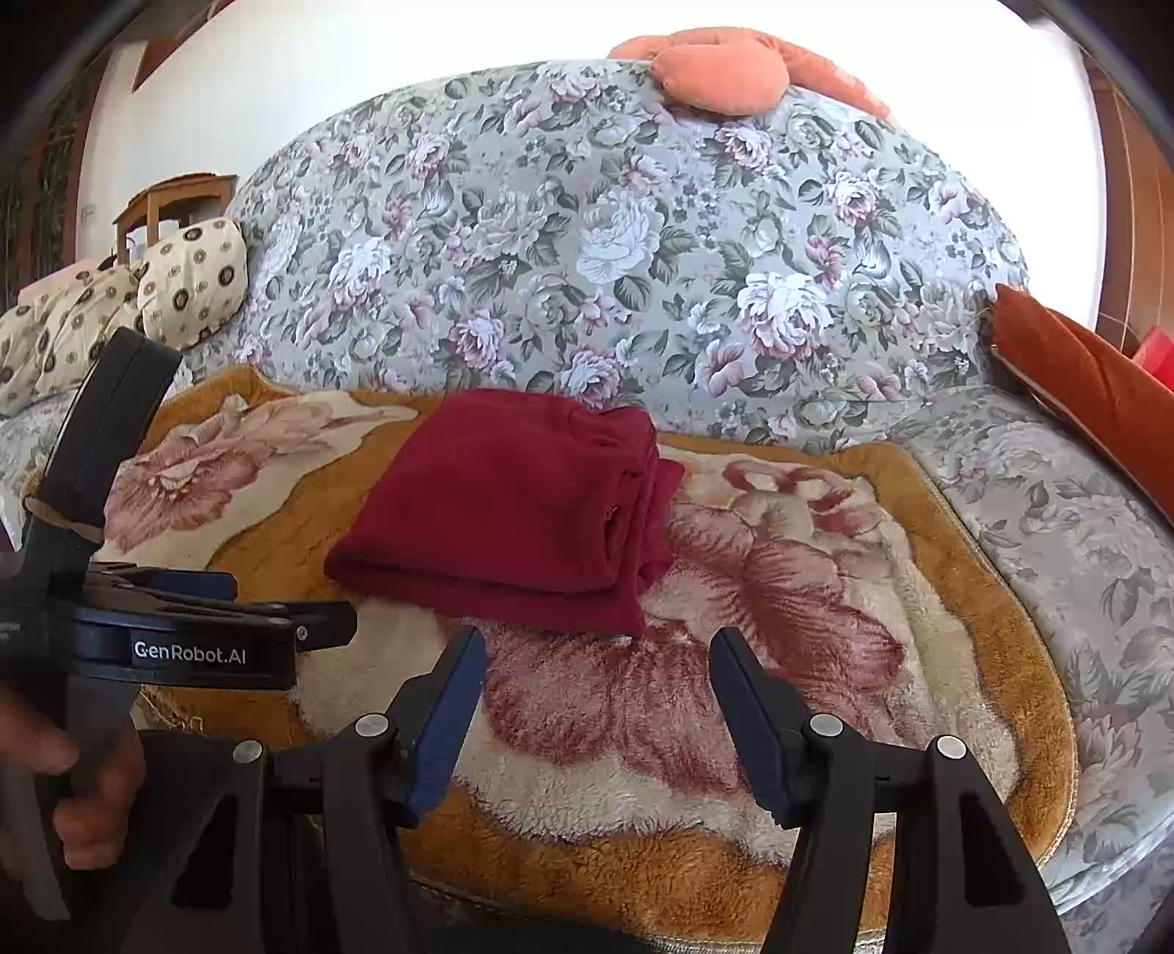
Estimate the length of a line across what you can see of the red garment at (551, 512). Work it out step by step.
Physical span ~ 19.6 cm
Endpoints: (375, 487), (665, 529)
Apparent span = sqrt((665 - 375)**2 + (529 - 487)**2) = 293 px
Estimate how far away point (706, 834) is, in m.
0.15
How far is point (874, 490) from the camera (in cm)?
40.0
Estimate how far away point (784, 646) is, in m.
0.23
